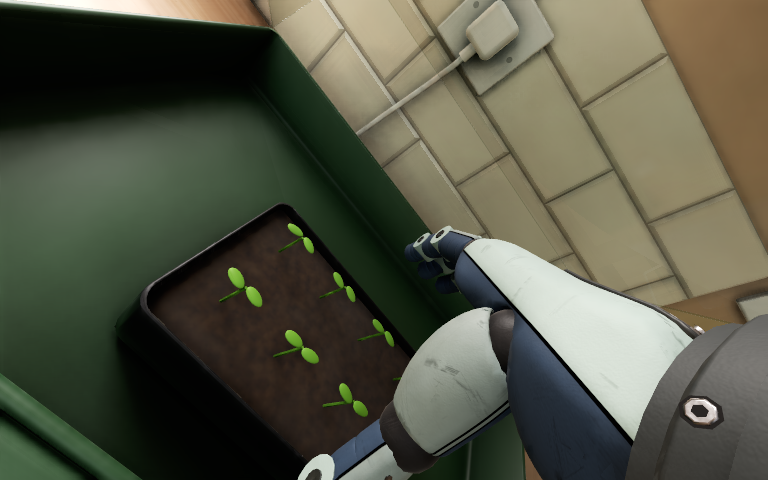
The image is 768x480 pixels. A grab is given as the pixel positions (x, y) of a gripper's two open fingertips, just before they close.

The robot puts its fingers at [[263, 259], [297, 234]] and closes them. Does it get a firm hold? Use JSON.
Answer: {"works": true}

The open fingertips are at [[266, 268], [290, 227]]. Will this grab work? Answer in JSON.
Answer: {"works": true}

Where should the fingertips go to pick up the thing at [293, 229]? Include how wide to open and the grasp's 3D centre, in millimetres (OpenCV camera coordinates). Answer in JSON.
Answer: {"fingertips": [[263, 251], [302, 247]], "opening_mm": 30, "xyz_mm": [-62, 6, 197]}

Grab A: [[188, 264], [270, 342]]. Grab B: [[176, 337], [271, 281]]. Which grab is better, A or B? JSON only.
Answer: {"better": "B", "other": "blocked"}

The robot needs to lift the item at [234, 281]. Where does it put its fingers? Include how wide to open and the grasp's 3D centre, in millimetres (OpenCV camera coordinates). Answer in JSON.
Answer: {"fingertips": [[206, 320], [248, 284]], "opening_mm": 29, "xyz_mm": [-77, 30, 157]}

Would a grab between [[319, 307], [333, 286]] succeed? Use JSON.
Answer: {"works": true}

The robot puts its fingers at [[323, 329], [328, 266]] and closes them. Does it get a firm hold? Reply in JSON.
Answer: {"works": true}

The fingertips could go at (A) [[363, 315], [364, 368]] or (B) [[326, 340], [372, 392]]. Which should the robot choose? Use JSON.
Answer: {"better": "A", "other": "misses"}

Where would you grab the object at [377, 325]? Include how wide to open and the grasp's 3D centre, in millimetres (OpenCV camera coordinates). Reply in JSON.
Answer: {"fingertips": [[344, 315], [385, 364]], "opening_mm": 45, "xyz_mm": [-13, 68, 214]}

